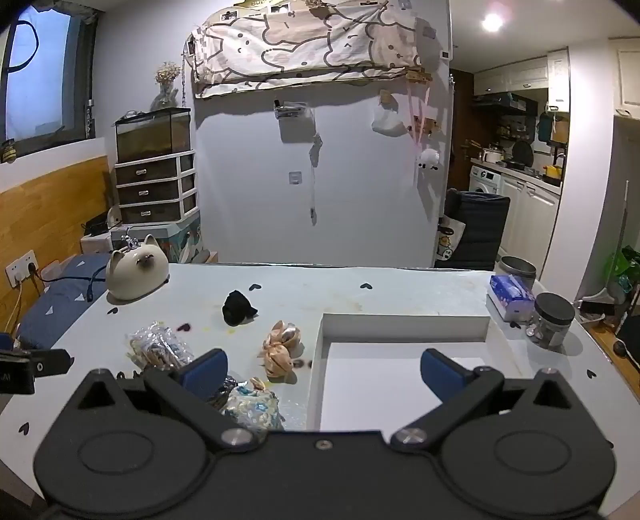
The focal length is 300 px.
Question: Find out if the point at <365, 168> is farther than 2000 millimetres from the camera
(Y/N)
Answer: N

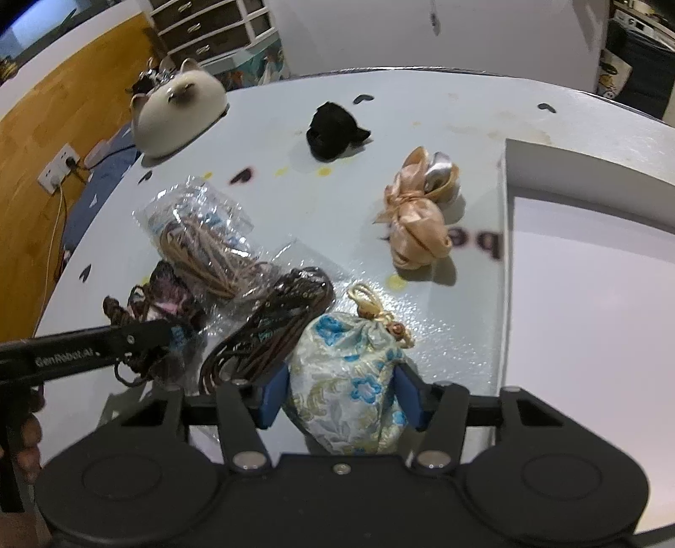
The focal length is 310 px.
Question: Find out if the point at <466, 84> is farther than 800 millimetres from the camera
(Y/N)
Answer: N

